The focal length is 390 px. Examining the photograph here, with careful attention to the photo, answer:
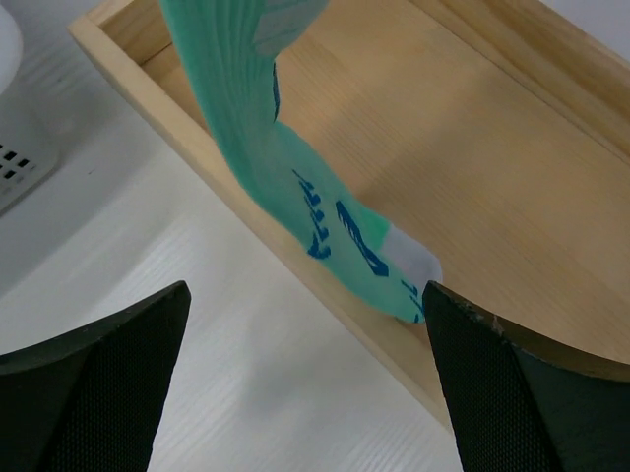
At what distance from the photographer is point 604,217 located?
255 mm

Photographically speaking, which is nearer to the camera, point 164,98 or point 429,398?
point 429,398

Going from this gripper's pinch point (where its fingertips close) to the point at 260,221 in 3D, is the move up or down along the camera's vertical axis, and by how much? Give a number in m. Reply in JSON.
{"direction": "up", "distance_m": 0.030}

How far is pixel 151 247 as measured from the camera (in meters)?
0.254

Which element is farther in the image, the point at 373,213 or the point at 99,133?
the point at 99,133

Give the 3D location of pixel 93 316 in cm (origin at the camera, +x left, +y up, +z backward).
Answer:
(14.0, -4.9, -24.1)

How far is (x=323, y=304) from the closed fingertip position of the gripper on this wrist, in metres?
0.094

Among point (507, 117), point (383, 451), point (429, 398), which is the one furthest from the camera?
point (507, 117)

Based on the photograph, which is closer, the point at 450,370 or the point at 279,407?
the point at 450,370

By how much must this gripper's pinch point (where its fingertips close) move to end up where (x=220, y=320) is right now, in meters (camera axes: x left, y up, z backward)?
(0.056, -0.030, -0.092)

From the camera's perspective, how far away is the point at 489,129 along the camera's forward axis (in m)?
0.274

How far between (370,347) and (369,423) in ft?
0.154

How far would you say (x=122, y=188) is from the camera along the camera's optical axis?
0.874 feet

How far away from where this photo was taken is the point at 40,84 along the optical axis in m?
0.290

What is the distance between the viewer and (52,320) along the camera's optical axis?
24.1 cm

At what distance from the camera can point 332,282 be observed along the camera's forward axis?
0.198 meters

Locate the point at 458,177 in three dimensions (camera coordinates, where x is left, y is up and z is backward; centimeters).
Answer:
(-9.8, 4.2, -26.4)

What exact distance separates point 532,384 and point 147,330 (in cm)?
10.0

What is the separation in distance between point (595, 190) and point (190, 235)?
27.6 centimetres

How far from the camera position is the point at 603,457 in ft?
0.206

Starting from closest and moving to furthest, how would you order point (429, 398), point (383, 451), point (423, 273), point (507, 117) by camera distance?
point (429, 398) < point (383, 451) < point (423, 273) < point (507, 117)

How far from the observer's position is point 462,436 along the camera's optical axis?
0.115 meters

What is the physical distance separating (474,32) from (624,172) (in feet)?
0.478

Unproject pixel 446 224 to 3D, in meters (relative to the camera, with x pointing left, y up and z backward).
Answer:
(-0.087, 0.010, -0.254)

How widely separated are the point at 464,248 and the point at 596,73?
0.140 meters

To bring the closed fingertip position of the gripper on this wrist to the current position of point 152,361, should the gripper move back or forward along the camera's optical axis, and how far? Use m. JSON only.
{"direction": "back", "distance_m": 0.034}

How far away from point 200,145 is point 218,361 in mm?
129
